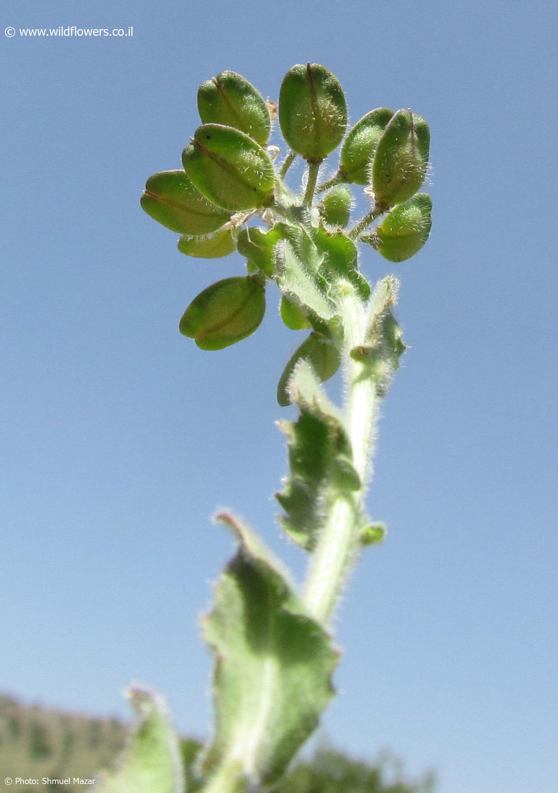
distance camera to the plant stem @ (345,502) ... 2 in
